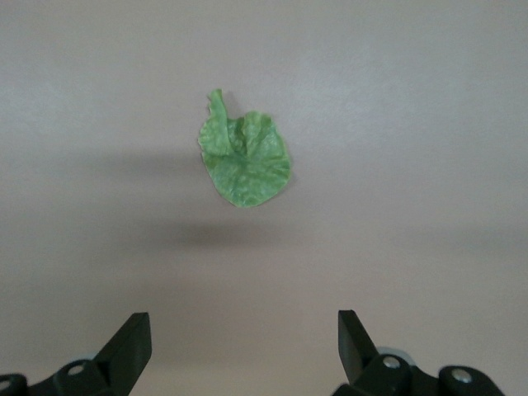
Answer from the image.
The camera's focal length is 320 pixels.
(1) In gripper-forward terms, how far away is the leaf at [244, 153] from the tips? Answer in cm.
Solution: About 23.9 cm, forward only.
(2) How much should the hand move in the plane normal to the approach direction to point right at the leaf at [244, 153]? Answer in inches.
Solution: You'd move 0.5 in left and 3.5 in up.
